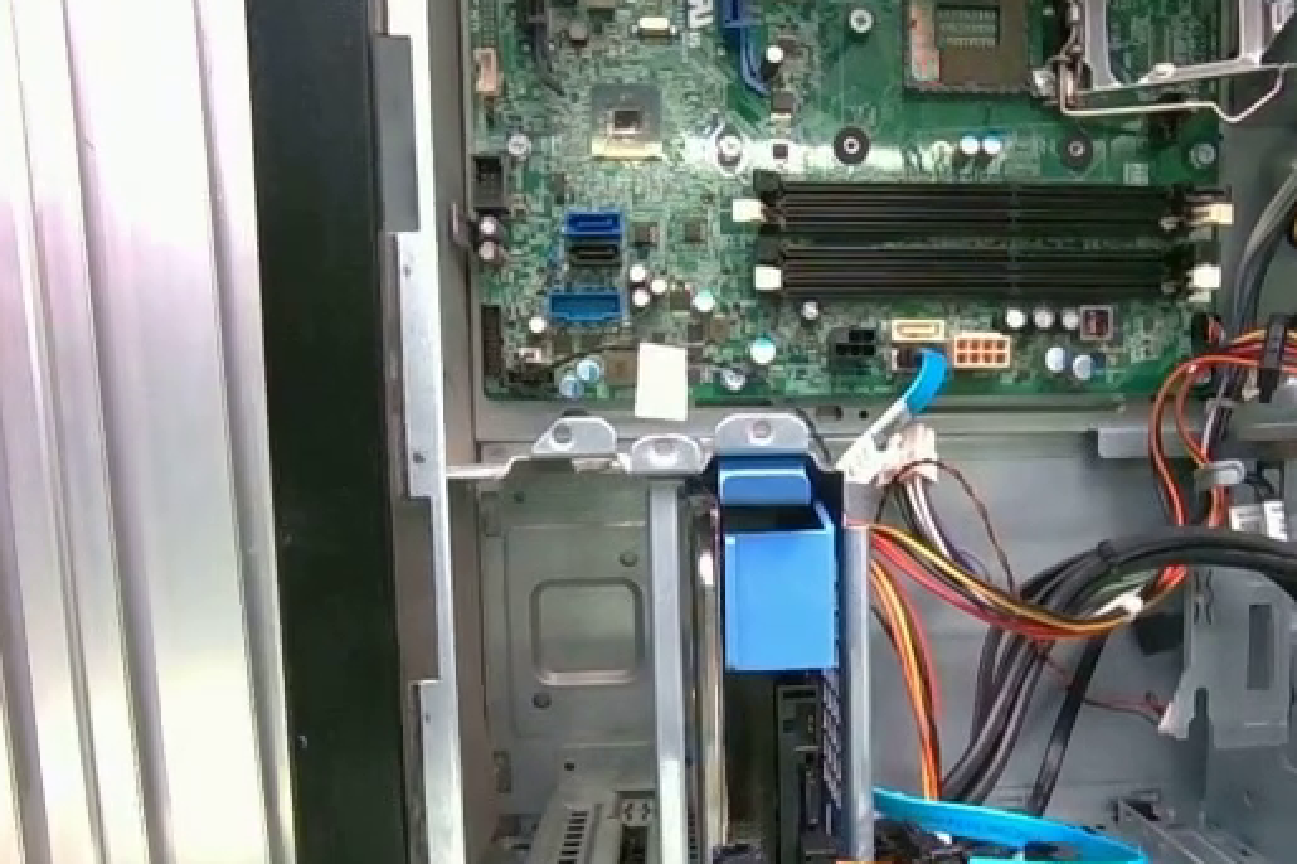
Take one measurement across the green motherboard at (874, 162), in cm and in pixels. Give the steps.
Actual size: about 24.4 cm
Opposite edges: (472, 162), (1217, 162)
Size in pixels = 1217 - 472 = 745 px
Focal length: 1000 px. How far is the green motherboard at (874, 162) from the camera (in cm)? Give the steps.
Distance = focal length * actual size / size in pixels = 1000 * 24.4 / 745 = 32.8 cm
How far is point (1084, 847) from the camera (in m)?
0.204
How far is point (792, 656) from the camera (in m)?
0.190
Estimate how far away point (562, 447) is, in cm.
18.2
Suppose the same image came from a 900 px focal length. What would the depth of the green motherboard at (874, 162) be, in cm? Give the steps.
Distance = focal length * actual size / size in pixels = 900 * 24.4 / 745 = 29.5 cm
